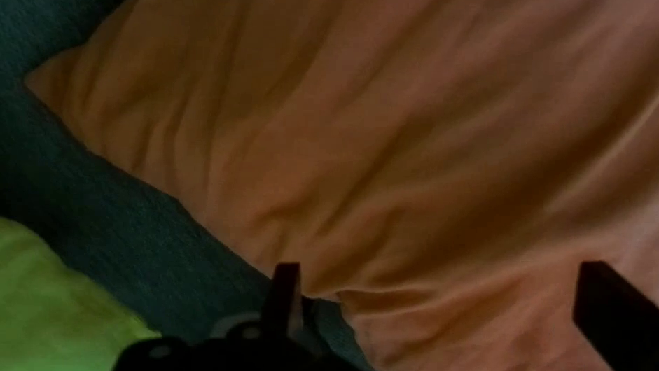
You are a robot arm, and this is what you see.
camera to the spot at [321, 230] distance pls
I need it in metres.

0.271 m

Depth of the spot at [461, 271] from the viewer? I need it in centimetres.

27.2 cm

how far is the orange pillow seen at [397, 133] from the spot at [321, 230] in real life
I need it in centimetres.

6.4 cm

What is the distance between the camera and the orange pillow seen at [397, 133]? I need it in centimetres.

25.8 cm

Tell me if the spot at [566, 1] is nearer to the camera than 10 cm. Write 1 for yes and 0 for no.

0

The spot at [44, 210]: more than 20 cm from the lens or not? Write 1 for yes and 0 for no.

1

